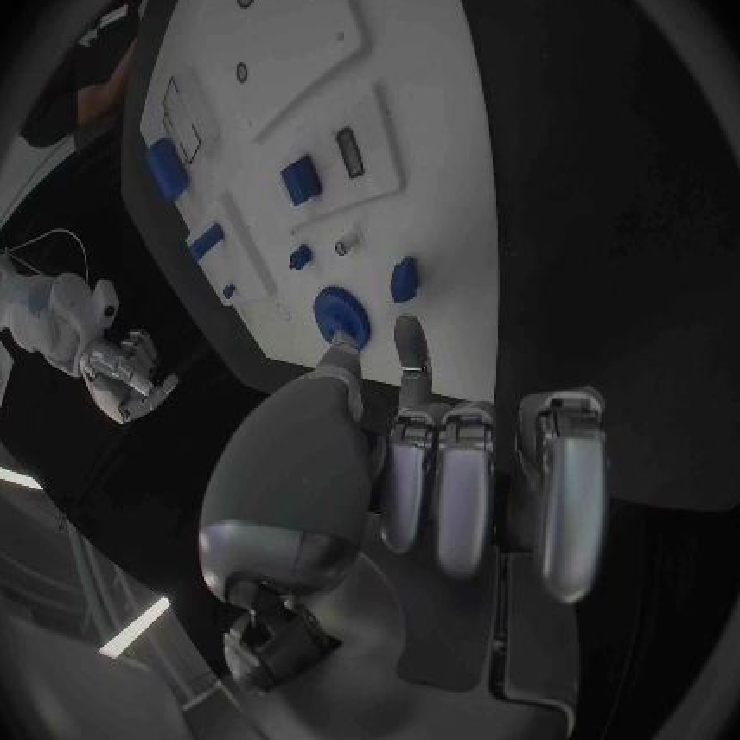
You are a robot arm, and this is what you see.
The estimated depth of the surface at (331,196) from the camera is 14.5 centimeters.
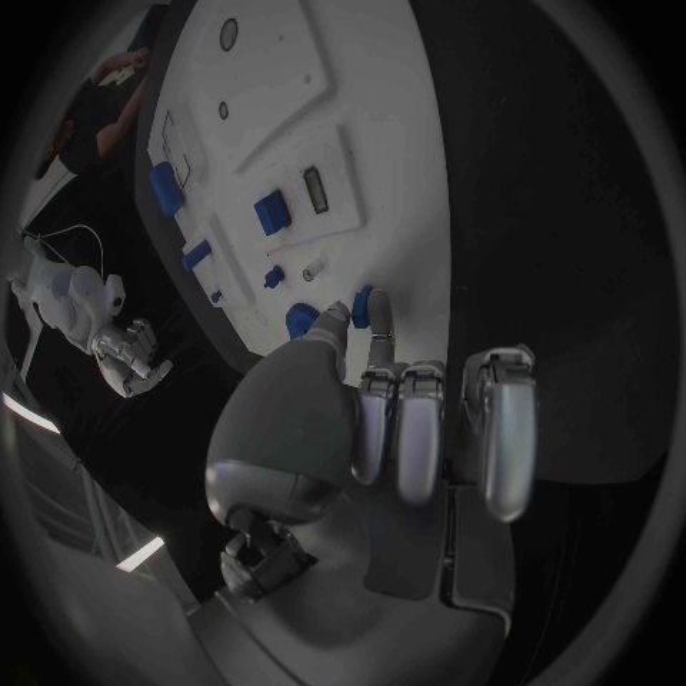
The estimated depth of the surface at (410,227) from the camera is 10.4 centimeters.
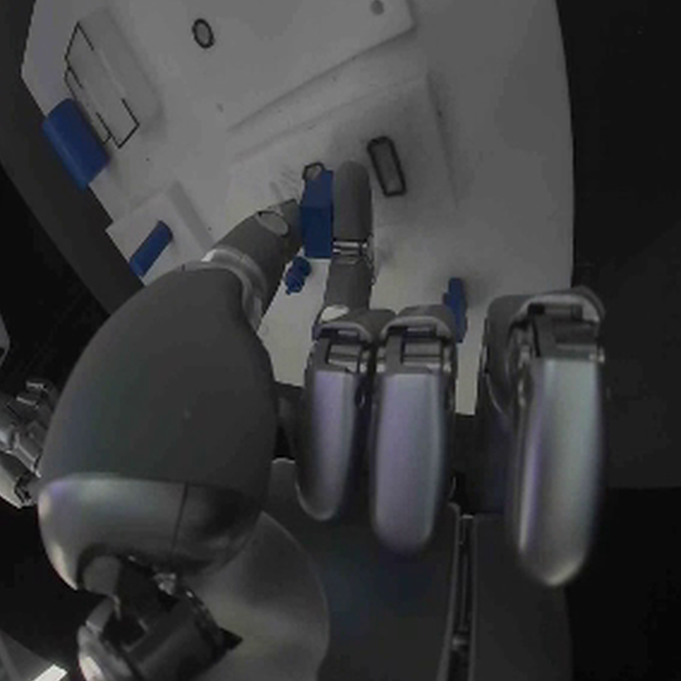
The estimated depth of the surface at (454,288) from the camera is 17.0 centimeters.
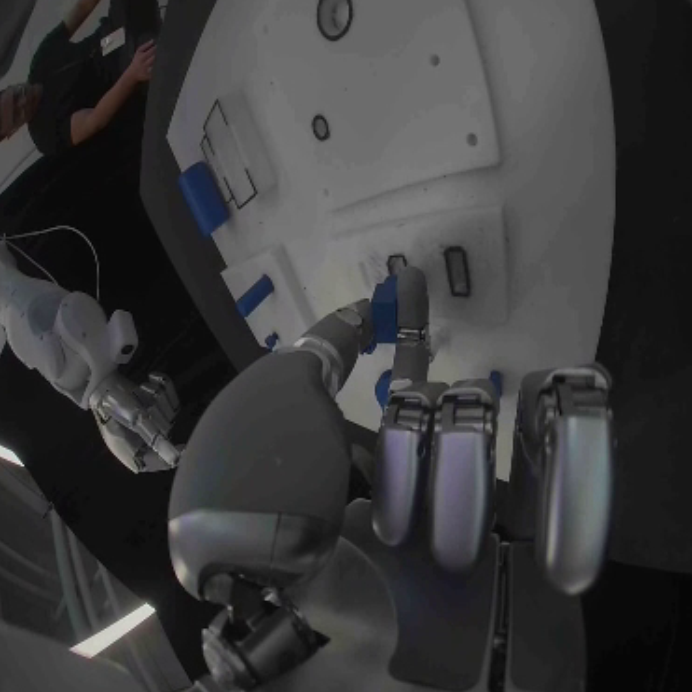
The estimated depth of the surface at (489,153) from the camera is 8.3 centimeters.
